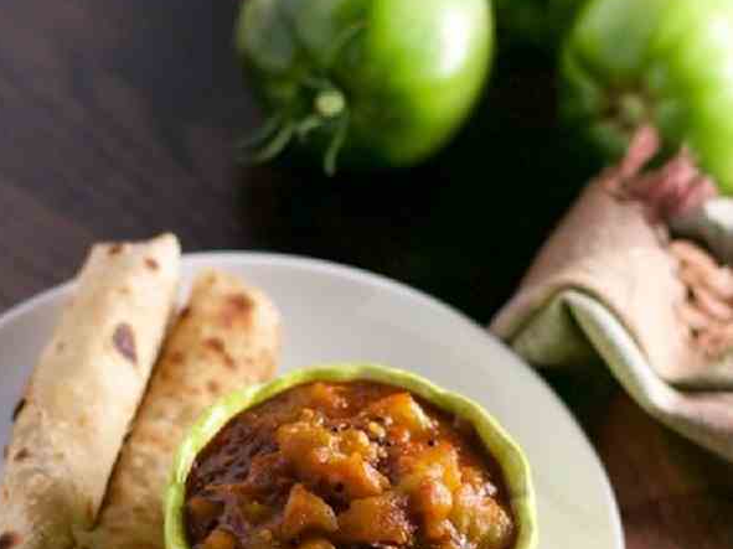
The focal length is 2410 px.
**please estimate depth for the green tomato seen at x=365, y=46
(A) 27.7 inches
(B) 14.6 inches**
(A) 27.7 inches

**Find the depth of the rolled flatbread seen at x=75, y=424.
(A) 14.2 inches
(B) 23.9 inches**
(B) 23.9 inches

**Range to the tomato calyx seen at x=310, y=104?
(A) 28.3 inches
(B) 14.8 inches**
(A) 28.3 inches

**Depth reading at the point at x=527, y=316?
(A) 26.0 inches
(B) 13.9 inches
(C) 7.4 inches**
(A) 26.0 inches

